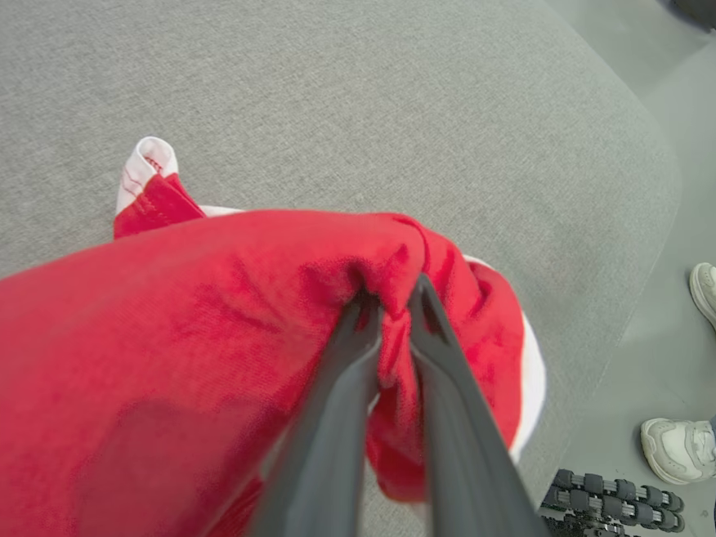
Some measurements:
<question>Compared with the spot at (6, 173), is the spot at (576, 410) closer to the camera?</question>
<answer>No</answer>
<question>What's nearer the camera in this picture, the spot at (322, 410) or the spot at (143, 140)?</question>
<answer>spot at (322, 410)</answer>
<question>In terms of distance to the camera, which is greater: the spot at (311, 55) or the spot at (194, 91)?</question>
<answer>spot at (311, 55)</answer>
<question>What's the distance to the spot at (623, 167) from the camera position? [inches] Just the number.</question>
<answer>13.8</answer>
<question>Determine the distance from the spot at (6, 173) to the spot at (311, 55). [inches] Just the number.</question>
<answer>6.9</answer>
